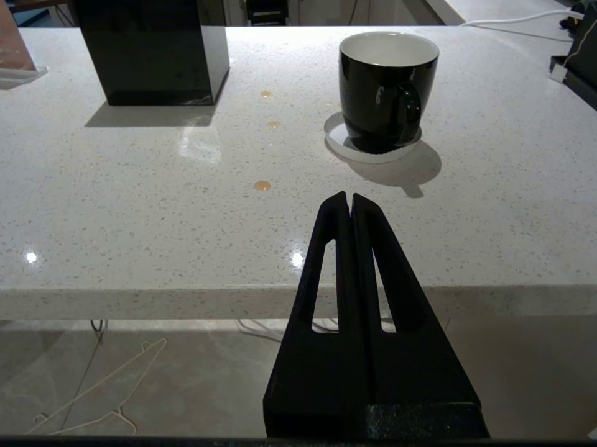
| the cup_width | 8.4 cm. |
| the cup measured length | 12.0 cm. |
